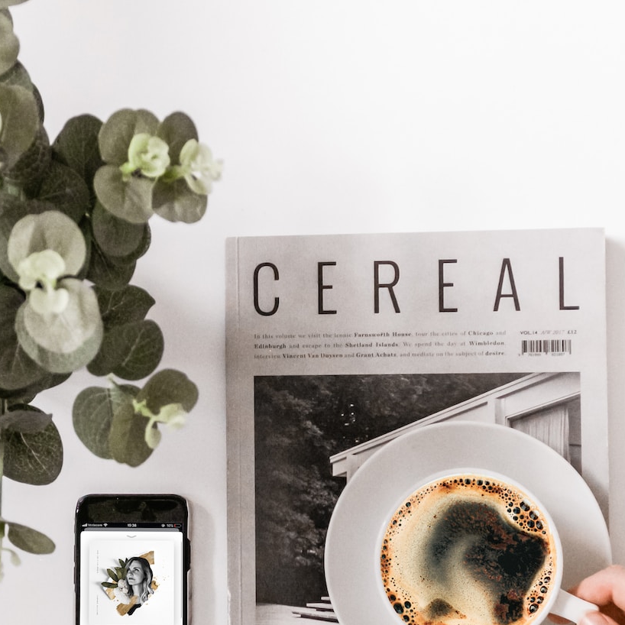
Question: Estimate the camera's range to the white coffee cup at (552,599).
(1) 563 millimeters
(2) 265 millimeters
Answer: 1

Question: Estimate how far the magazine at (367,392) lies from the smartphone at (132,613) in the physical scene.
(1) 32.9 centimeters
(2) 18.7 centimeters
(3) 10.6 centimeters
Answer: 2

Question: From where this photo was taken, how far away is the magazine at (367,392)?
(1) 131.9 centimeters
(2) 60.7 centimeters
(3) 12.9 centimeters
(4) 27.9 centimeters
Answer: 2

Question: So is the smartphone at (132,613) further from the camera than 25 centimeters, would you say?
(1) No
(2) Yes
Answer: 2

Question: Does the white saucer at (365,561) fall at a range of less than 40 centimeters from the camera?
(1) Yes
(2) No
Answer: 2

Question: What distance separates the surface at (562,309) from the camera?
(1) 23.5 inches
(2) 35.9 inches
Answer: 1

